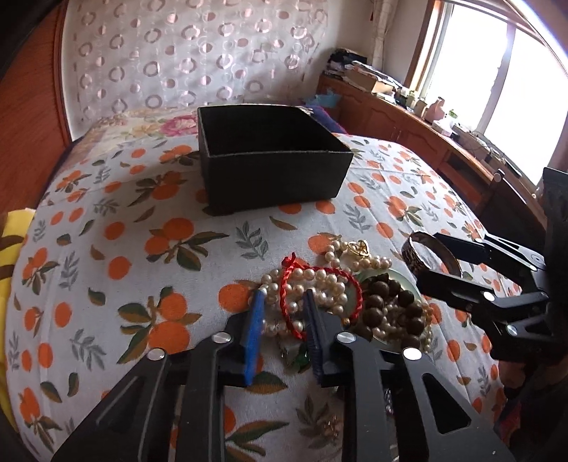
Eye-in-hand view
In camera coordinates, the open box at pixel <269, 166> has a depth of 15.8 cm.
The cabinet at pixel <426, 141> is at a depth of 105.4 cm.
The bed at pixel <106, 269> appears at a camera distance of 12.6 cm.
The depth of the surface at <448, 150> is 92.9 cm.
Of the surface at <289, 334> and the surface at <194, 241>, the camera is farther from the surface at <194, 241>.
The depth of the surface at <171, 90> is 136.8 cm.
